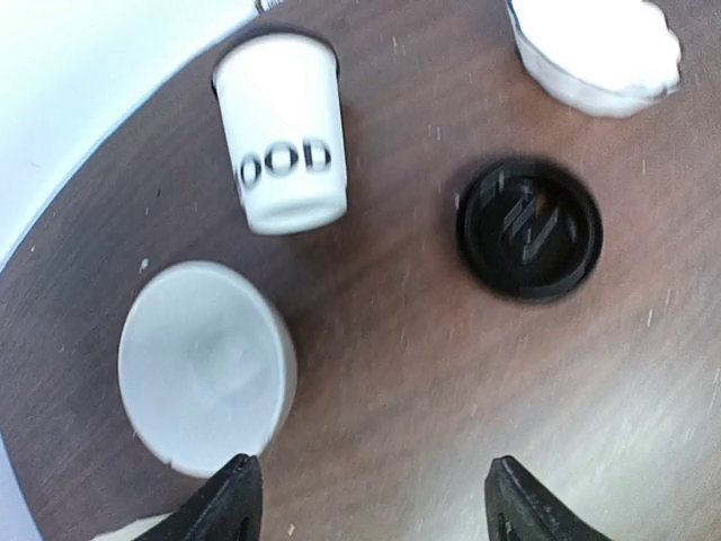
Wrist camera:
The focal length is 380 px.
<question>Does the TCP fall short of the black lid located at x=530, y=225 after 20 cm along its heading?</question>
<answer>No</answer>
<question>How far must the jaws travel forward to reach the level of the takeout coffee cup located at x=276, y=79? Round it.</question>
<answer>16 cm</answer>
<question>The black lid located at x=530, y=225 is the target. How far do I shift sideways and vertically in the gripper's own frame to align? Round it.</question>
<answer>10 cm right, 3 cm up</answer>
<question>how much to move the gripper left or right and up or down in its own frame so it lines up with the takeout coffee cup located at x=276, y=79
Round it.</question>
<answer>6 cm left, 11 cm up</answer>
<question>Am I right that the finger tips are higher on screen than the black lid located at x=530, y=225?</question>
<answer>No</answer>
